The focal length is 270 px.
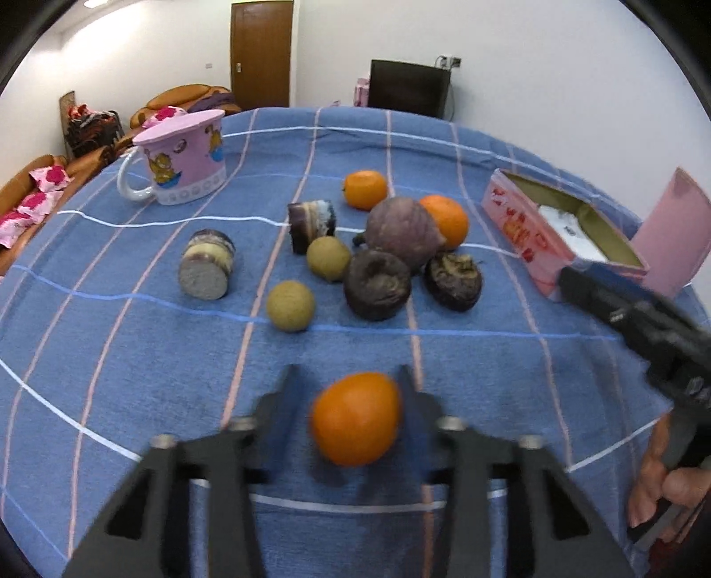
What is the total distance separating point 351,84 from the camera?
6.689 feet

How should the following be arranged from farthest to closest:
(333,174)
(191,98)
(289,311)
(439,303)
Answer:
1. (191,98)
2. (333,174)
3. (439,303)
4. (289,311)

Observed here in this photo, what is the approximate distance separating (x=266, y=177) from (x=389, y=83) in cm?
182.1

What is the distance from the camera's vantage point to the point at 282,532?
0.256ft

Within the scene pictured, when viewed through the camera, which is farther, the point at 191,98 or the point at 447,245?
the point at 191,98

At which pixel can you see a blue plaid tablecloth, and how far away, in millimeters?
(133, 355), 117 millimeters

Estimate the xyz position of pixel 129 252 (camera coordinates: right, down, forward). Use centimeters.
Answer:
(-18.5, -4.3, 17.3)

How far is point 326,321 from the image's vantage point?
0.491 feet

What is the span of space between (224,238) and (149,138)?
152 mm

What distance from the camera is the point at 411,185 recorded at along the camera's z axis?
0.273 meters

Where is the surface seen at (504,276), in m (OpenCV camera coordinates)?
(0.124, -0.022, 0.189)

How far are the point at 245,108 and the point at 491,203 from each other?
4.331 meters

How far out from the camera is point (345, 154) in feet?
0.949

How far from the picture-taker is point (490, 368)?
0.444 feet

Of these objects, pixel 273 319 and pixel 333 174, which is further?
pixel 333 174

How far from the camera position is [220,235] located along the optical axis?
15.1 centimetres

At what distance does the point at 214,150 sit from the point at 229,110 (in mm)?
3098

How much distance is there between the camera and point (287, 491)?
0.296ft
